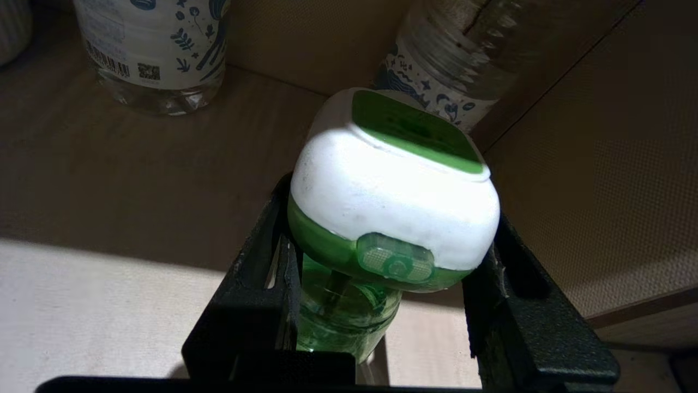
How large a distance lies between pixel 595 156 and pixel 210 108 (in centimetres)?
21.7

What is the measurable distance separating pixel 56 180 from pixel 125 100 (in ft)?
0.19

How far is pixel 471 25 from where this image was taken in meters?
0.16

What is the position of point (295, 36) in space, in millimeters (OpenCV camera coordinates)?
(-33, -103, 225)

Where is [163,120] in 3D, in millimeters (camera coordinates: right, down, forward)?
(-107, -45, 207)

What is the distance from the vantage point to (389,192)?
7.0 centimetres

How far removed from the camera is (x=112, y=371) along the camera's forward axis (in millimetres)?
130

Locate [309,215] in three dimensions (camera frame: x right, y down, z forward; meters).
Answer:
(-0.008, 0.004, 0.075)

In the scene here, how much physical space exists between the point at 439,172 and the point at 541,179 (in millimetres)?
155

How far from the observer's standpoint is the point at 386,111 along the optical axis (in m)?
0.09

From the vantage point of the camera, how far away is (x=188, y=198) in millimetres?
183

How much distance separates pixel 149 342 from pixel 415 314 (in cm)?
12.5

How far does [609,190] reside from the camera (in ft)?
0.52

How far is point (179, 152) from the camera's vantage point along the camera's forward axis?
0.20 meters

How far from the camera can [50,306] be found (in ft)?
0.45

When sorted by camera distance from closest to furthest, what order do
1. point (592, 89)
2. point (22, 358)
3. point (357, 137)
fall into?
1. point (357, 137)
2. point (22, 358)
3. point (592, 89)

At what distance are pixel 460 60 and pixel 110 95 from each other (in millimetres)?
194

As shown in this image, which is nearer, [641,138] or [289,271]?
[289,271]

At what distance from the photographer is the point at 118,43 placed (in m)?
0.16

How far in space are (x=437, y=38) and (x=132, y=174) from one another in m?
0.17

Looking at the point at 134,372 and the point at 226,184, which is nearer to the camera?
the point at 134,372

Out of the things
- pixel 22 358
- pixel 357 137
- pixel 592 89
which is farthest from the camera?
pixel 592 89
